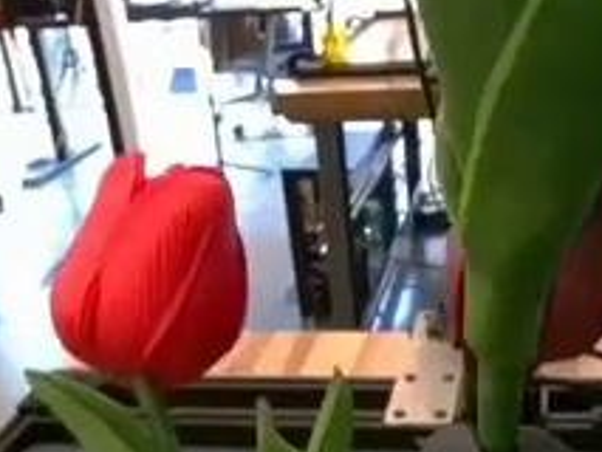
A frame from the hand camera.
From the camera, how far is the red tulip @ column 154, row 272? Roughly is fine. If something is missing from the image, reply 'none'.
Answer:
Maybe 0.2 meters.
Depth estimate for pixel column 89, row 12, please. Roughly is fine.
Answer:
That's 3.9 meters.
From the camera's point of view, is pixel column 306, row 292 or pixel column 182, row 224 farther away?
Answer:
I think pixel column 306, row 292.
